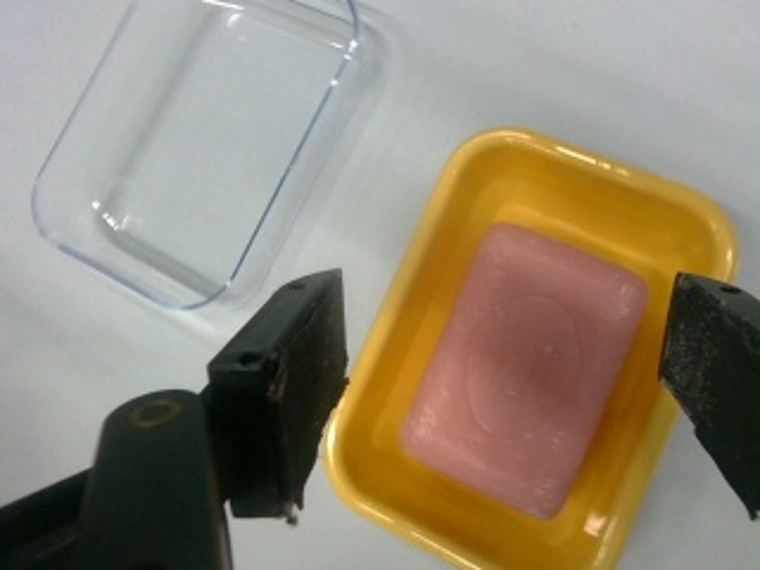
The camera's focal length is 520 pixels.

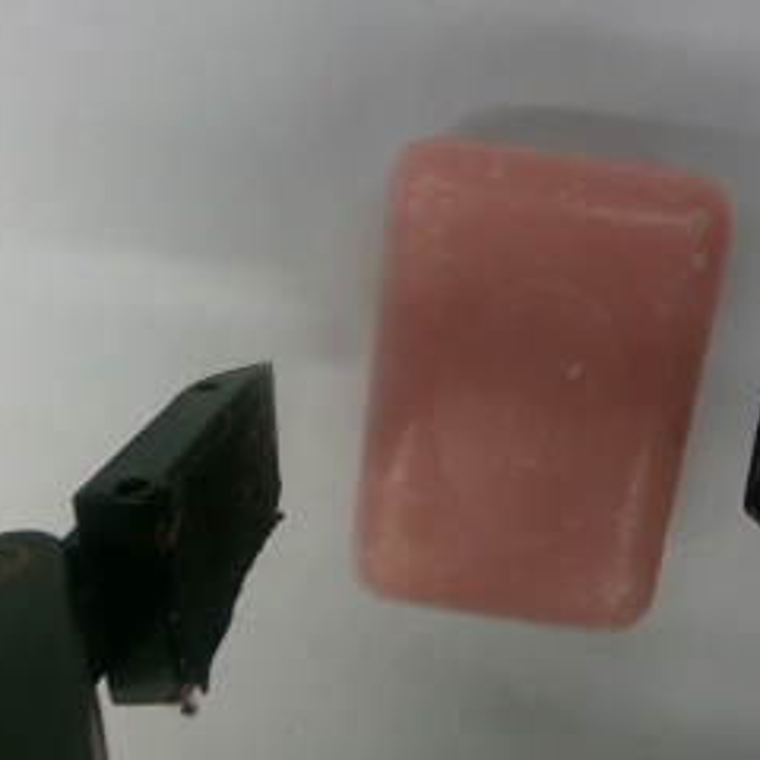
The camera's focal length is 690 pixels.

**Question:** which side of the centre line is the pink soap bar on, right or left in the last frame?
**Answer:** right

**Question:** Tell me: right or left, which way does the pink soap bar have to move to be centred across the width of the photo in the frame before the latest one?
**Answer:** left

